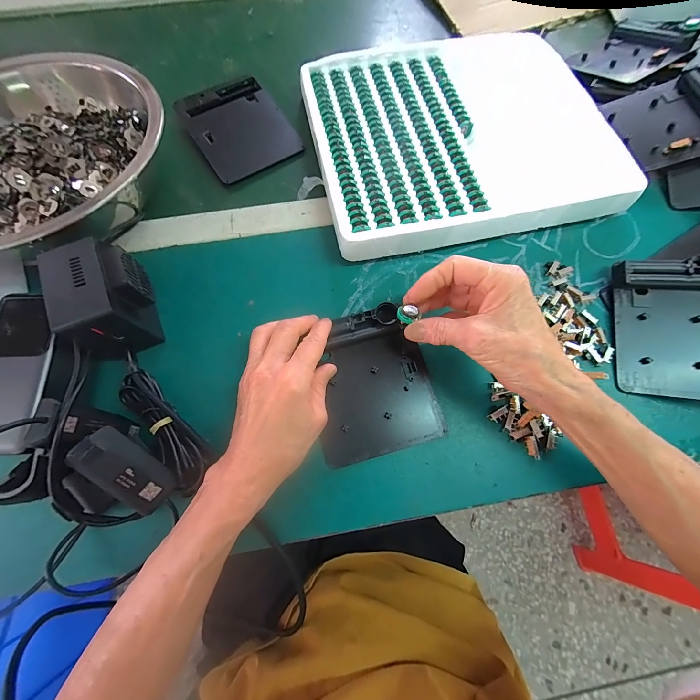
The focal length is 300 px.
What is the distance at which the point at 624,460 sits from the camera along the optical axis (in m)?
0.200

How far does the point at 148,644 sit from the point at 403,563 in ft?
0.770

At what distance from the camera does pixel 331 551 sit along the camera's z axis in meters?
0.345

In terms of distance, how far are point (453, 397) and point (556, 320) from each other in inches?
5.10

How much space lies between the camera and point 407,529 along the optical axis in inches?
14.00

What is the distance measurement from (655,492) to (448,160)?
0.340m

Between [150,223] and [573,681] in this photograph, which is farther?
[573,681]

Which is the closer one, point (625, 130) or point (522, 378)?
point (522, 378)

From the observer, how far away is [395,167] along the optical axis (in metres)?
0.320

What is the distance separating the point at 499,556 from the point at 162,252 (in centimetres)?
114.6

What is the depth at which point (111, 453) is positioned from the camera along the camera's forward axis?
207mm

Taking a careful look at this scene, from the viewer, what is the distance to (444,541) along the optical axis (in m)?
0.358

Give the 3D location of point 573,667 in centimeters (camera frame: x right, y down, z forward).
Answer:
(62.5, 88.7, 83.4)

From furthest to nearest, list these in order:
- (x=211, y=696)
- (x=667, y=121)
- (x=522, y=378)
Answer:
(x=667, y=121)
(x=211, y=696)
(x=522, y=378)

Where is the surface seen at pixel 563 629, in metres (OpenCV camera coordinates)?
(0.615, 0.804, 0.861)

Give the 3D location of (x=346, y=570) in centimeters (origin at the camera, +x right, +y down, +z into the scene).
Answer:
(-0.3, 23.4, 31.7)

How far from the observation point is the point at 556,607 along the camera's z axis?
2.866 ft

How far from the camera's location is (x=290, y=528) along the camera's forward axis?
9.70 inches

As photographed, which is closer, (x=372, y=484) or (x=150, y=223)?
(x=372, y=484)

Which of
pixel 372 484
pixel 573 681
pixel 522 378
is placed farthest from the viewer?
pixel 573 681

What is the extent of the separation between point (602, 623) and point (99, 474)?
4.401ft

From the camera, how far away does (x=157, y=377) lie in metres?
0.274

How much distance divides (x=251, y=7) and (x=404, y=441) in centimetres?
66.2
